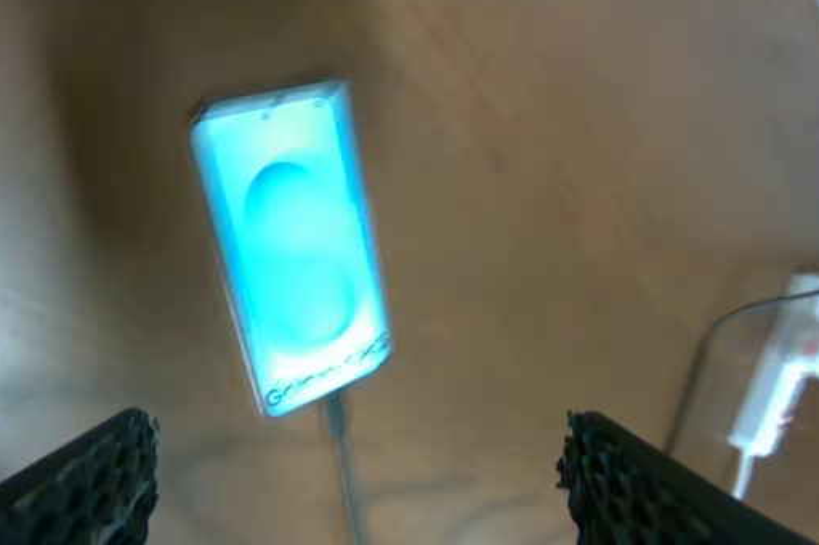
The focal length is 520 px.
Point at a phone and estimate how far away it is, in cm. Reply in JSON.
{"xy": [274, 145], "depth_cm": 22.4}
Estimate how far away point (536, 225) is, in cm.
33.4
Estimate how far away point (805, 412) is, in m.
0.68
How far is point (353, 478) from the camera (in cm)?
29.2
